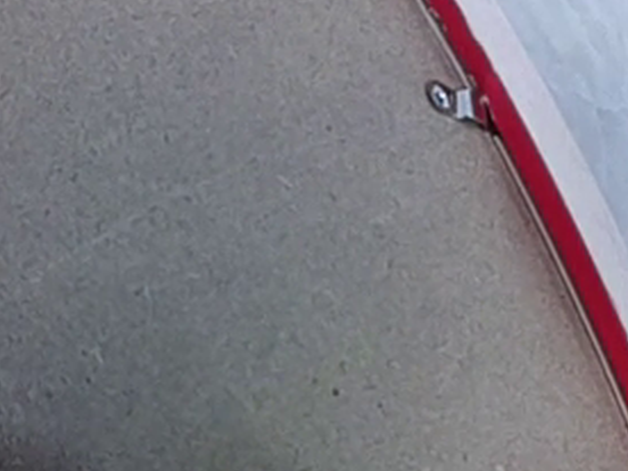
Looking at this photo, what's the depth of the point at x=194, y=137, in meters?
0.137 m
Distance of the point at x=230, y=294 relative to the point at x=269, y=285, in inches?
0.3 in
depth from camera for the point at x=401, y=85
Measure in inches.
6.7 in
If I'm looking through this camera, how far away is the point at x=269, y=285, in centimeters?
13.4 cm
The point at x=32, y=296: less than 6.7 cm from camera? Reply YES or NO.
NO
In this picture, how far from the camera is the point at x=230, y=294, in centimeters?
13.0 cm
